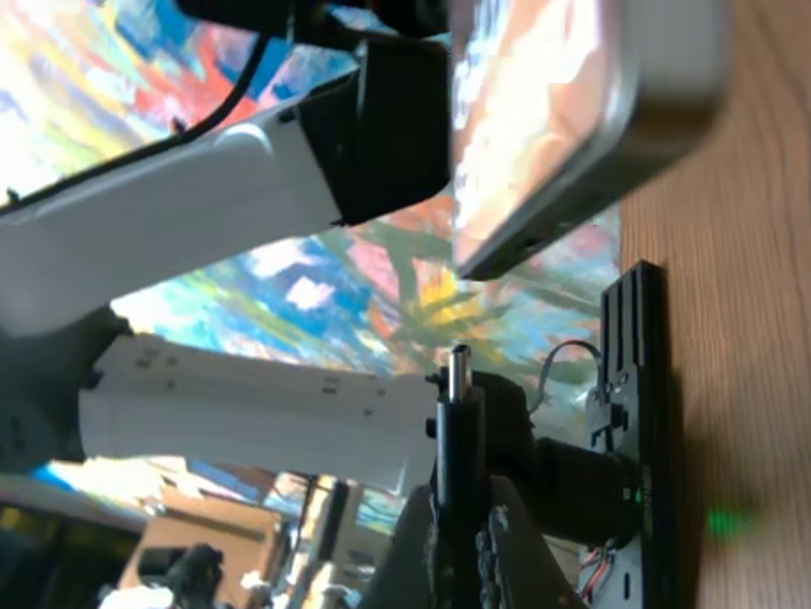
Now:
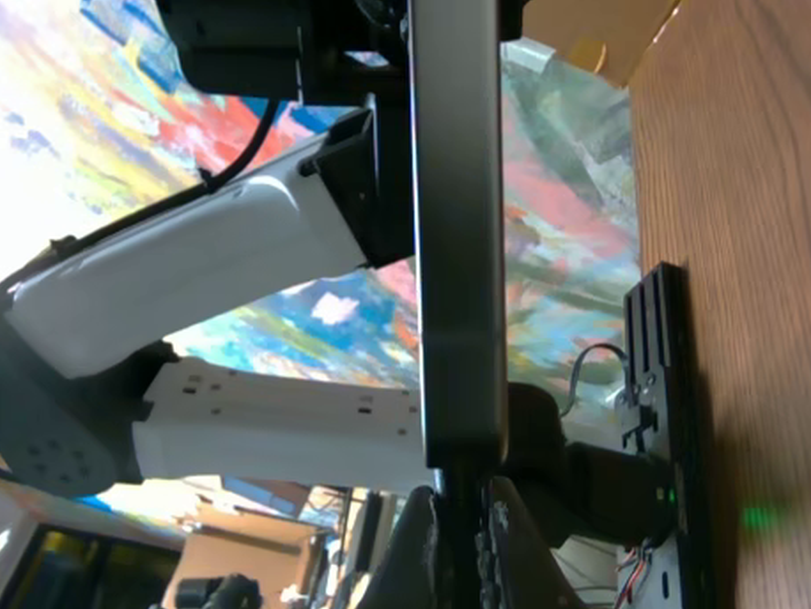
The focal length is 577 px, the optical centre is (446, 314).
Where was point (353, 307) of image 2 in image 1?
[329, 293]
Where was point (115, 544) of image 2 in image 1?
[75, 524]
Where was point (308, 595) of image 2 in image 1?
[270, 582]
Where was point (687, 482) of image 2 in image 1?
[655, 485]
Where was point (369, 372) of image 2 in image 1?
[342, 360]
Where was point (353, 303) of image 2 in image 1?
[329, 289]
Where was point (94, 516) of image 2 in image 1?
[54, 494]
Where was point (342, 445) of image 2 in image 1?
[302, 429]
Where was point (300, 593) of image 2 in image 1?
[261, 580]
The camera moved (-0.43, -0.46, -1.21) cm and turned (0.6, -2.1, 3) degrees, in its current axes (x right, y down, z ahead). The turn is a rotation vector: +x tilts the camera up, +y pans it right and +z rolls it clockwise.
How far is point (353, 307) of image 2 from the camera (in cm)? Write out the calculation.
Same point in image 1: (329, 293)
Lens distortion: small
With the camera's turn undone = (329, 293) rotated by (-0.6, 2.1, -3) degrees = (350, 305)
Disparity in x = 350 - 353 = -3 px, too small to triangulate
Depth ~ 129.1 cm
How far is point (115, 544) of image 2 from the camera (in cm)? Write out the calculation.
Same point in image 1: (75, 524)
Lens distortion: small
With the camera's turn undone = (75, 524) rotated by (-0.6, 2.1, -3) degrees = (114, 544)
Disparity in x = 114 - 115 = -1 px, too small to triangulate
Depth ~ 428.6 cm
